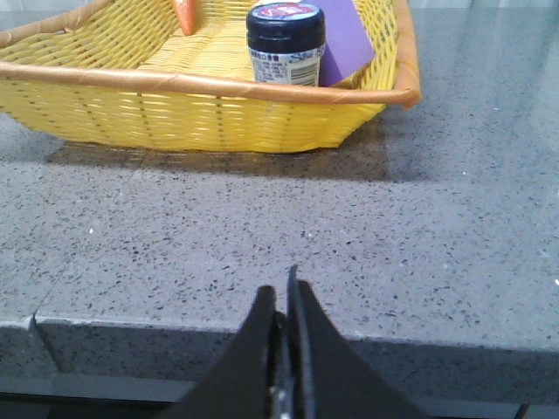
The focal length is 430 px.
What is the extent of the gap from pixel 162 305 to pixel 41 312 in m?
0.051

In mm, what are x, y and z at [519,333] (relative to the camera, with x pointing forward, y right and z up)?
(171, 96, -53)

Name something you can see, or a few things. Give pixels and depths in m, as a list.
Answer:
- yellow basket [202,114]: 0.251 m
- dark jar [286,39]: 0.248 m

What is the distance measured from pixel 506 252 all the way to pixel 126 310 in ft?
0.584

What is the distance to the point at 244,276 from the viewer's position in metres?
0.200

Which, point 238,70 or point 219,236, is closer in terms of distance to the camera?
point 219,236

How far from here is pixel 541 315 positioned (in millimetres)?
178

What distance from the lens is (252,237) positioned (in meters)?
0.223

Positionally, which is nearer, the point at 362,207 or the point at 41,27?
the point at 362,207

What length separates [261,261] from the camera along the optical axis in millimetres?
208

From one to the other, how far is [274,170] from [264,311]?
186mm

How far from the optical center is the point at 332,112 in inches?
9.33

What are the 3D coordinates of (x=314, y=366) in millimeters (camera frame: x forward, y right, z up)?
(75, 6, -29)

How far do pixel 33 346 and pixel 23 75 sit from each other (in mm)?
149

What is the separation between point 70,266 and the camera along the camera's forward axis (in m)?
0.209

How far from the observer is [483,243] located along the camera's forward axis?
215 millimetres

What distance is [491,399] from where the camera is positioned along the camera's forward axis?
0.180m

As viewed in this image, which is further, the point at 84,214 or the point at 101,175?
the point at 101,175
